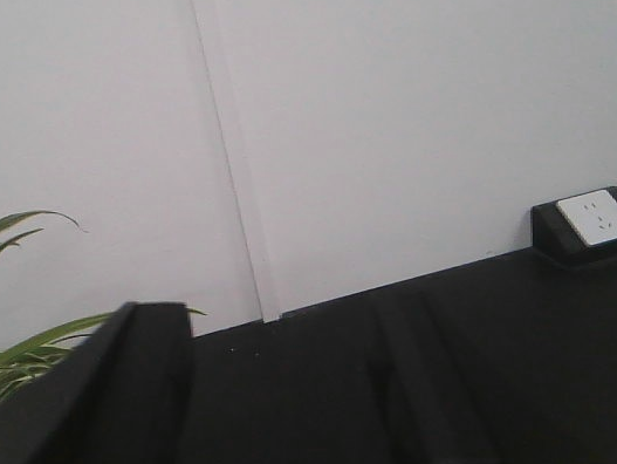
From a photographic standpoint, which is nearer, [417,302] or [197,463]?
[417,302]

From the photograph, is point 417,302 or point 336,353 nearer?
point 417,302

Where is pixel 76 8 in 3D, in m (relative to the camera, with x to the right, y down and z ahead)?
(-0.273, -0.263, 0.653)

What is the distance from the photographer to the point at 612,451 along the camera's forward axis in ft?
1.864

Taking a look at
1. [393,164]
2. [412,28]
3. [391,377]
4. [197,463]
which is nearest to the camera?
[391,377]

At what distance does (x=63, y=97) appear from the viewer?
26.90 inches

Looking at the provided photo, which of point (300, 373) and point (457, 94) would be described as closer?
point (300, 373)

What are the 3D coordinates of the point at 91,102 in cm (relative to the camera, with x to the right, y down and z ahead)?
(-26.9, -16.0, 69.4)

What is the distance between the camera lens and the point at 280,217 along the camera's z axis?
2.692 ft

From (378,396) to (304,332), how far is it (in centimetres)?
72.5

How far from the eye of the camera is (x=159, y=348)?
102mm

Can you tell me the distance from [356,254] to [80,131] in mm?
429

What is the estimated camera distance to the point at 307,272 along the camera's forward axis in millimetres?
864

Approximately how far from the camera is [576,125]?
35.45 inches

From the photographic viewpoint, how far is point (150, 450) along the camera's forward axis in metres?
0.080

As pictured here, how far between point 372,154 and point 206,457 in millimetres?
449

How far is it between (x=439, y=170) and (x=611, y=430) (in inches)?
15.90

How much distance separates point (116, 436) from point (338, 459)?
0.564 m

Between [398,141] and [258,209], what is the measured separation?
0.736ft

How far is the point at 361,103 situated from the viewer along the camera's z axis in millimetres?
794

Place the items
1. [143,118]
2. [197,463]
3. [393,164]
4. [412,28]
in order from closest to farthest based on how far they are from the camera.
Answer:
1. [197,463]
2. [143,118]
3. [412,28]
4. [393,164]

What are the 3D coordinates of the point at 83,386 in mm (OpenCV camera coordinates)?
(-33, 22, 85)

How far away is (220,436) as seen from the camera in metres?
0.657
